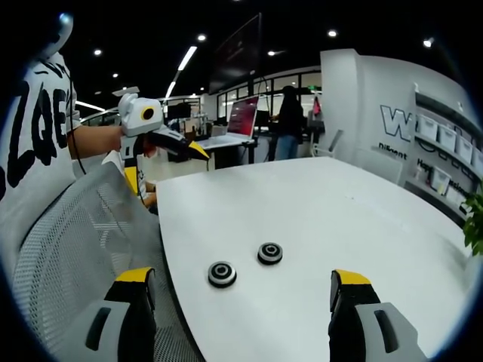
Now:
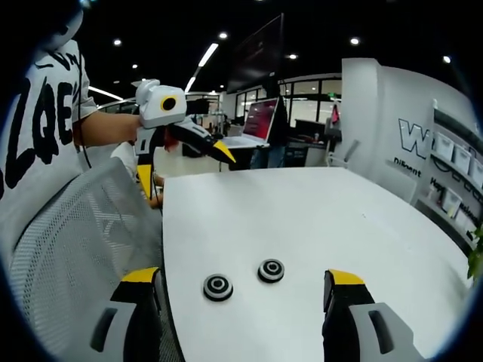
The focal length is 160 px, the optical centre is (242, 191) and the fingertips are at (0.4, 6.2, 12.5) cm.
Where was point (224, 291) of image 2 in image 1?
[228, 277]
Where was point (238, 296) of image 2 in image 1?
[242, 281]
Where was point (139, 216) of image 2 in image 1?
[136, 217]
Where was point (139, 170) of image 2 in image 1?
[126, 172]
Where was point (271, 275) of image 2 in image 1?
[270, 257]
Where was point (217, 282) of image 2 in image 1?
[221, 269]
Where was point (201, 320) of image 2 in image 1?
[209, 307]
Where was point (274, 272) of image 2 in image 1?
[273, 254]
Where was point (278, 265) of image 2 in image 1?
[276, 248]
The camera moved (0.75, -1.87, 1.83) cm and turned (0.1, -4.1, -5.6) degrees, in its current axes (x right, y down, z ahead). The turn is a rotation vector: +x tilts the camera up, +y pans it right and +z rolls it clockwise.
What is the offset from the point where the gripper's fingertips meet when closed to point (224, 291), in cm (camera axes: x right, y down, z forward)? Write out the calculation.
In image 1: (228, 277)
Lens distortion: too large to triangulate
Depth by eye ≈ 19.7 cm
Right of the camera ≈ -2.6 cm
Down from the camera ≈ 14.3 cm
From the fingertips = (right, down, depth) − fingertips = (-2.6, 14.3, 19.7) − (0.4, 6.2, 12.5) = (-3.0, 8.1, 7.2) cm
If I closed now, would that point be between the fingertips? no
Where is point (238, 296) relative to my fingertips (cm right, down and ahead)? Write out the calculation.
In image 1: (242, 281)
Lens distortion: too large to triangulate
Depth by eye ≈ 20.7 cm
Right of the camera ≈ -0.6 cm
Down from the camera ≈ 16.0 cm
From the fingertips = (right, down, depth) − fingertips = (-0.6, 16.0, 20.7) − (0.4, 6.2, 12.5) = (-1.0, 9.8, 8.2) cm
If I closed now, would that point be between the fingertips? no
